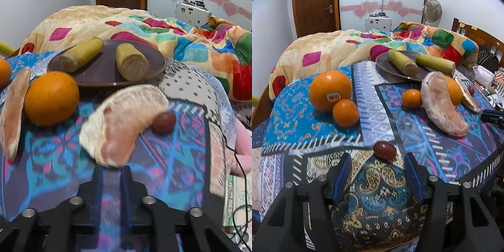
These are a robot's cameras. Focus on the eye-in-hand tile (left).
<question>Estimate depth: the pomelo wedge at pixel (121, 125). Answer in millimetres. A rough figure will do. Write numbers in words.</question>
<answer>one hundred thirty-nine millimetres</answer>
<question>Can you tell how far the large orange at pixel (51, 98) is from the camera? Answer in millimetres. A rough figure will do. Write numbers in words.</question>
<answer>one hundred thirty-two millimetres</answer>
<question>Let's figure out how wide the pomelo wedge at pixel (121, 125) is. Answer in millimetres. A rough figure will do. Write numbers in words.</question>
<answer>forty-six millimetres</answer>
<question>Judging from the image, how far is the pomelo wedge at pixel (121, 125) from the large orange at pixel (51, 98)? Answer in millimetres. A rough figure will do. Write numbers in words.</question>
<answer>sixty-nine millimetres</answer>
